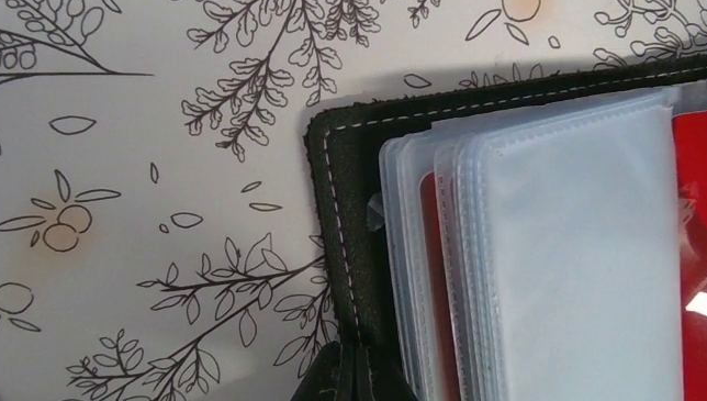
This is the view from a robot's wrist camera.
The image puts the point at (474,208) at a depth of 0.079 metres.
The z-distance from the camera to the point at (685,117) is 0.101 metres.
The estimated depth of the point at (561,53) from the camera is 0.100 metres.
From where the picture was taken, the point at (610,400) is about 0.099 metres away.
